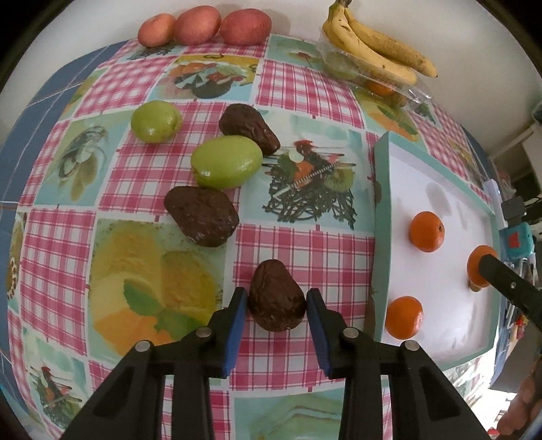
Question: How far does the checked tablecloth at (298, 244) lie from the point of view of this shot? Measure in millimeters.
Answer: Its depth is about 155 mm.

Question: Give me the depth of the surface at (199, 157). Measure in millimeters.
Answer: The camera is 121 mm from the surface at (199, 157).

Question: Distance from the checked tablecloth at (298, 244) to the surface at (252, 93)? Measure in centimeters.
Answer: Straight line: 16.4 cm.

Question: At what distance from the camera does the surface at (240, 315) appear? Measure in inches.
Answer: Looks like 3.9 in.

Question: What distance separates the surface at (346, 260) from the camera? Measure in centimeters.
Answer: 15.9 cm.

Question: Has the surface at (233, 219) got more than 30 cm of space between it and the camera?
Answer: no

